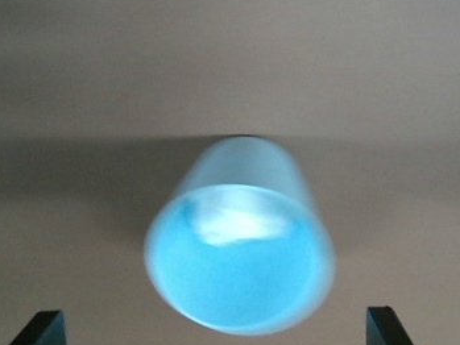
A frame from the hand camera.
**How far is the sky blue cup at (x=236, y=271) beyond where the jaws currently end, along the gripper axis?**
About 0.089m along the axis.

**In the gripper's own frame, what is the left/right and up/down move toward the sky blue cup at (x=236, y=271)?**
Shift 0.004m right and 0.022m down.

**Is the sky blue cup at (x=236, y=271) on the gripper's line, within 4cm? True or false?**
true

